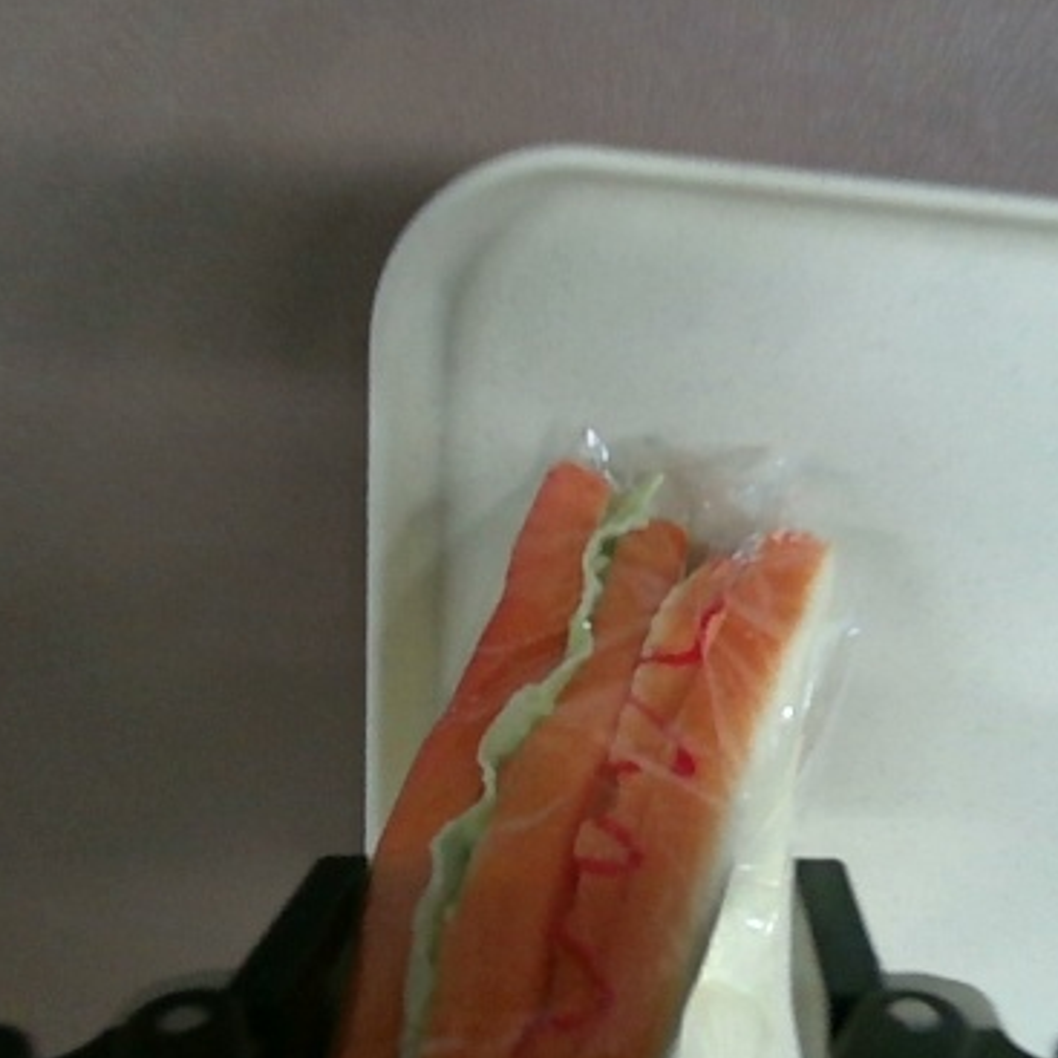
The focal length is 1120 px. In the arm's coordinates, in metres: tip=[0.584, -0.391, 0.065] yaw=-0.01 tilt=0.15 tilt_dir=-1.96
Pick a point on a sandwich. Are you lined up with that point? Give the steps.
Sandwich: pixel (592, 820)
Spot straight below the gripper: (588, 903)
Gap right in the picture ≈ 0.003 m
Gap up in the picture ≈ 0.023 m
Picture right, in the arm's axes = (cos(yaw), sin(yaw)) = (cos(-0.01), sin(-0.01)) = (1.000, -0.010)
Picture up, in the arm's axes = (-sin(yaw), cos(yaw)) = (0.010, 1.000)
Move = gap right × picture right + gap up × picture up = 0.003 × (1.000, -0.010) + 0.023 × (0.010, 1.000) = (0.003, 0.023) m
Goal = tip + move = (0.584, -0.391) + (0.003, 0.023) = (0.587, -0.368) m
Distance to move = √(0.003² + 0.023²) = 0.023 m
Lined up (within 0.02 m)? 0.023 ≥ 0.02, so no
